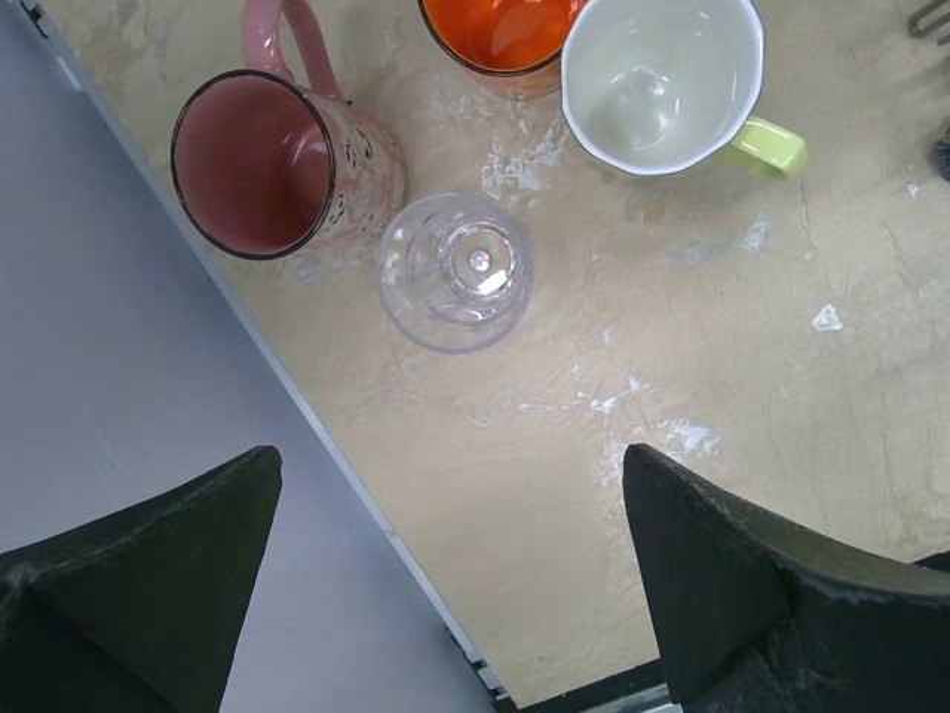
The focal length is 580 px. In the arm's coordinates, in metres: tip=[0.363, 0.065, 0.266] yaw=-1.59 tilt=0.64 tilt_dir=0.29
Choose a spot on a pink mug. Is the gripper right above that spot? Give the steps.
Pink mug: pixel (282, 170)
Where the gripper would land: (547, 318)
Error right in the picture ≈ -0.170 m
Error up in the picture ≈ 0.095 m
Picture right, in the arm's axes = (cos(yaw), sin(yaw)) = (cos(-1.59), sin(-1.59)) = (-0.019, -1.000)
Picture up, in the arm's axes = (-sin(yaw), cos(yaw)) = (1.000, -0.019)
Move = error right · picture right + error up · picture up = -0.170 · (-0.019, -1.000) + 0.095 · (1.000, -0.019) = (0.098, 0.168) m
New position = tip + move = (0.363, 0.065) + (0.098, 0.168) = (0.461, 0.233) m
Length of the move = √(0.098² + 0.168²) = 0.194 m
Lined up (within 0.02 m)? 0.194 ≥ 0.02, so no
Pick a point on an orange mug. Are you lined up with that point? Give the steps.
Orange mug: pixel (506, 40)
Where the gripper would land: (547, 318)
Error right in the picture ≈ -0.029 m
Error up in the picture ≈ 0.170 m
Picture right, in the arm's axes = (cos(yaw), sin(yaw)) = (cos(-1.59), sin(-1.59)) = (-0.019, -1.000)
Picture up, in the arm's axes = (-sin(yaw), cos(yaw)) = (1.000, -0.019)
Move = error right · picture right + error up · picture up = -0.029 · (-0.019, -1.000) + 0.170 · (1.000, -0.019) = (0.171, 0.026) m
New position = tip + move = (0.363, 0.065) + (0.171, 0.026) = (0.534, 0.091) m
Length of the move = √(0.171² + 0.026²) = 0.173 m
Lined up (within 0.02 m)? 0.173 ≥ 0.02, so no
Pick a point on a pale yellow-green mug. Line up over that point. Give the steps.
Pale yellow-green mug: pixel (661, 77)
Where the gripper would land: (547, 318)
Error right in the picture ≈ 0.062 m
Error up in the picture ≈ 0.144 m
Picture right, in the arm's axes = (cos(yaw), sin(yaw)) = (cos(-1.59), sin(-1.59)) = (-0.019, -1.000)
Picture up, in the arm's axes = (-sin(yaw), cos(yaw)) = (1.000, -0.019)
Move = error right · picture right + error up · picture up = 0.062 · (-0.019, -1.000) + 0.144 · (1.000, -0.019) = (0.143, -0.065) m
New position = tip + move = (0.363, 0.065) + (0.143, -0.065) = (0.506, 0.000) m
Length of the move = √(0.143² + (-0.065)²) = 0.157 m
Already lined up (within 0.02 m)? 0.157 ≥ 0.02, so no
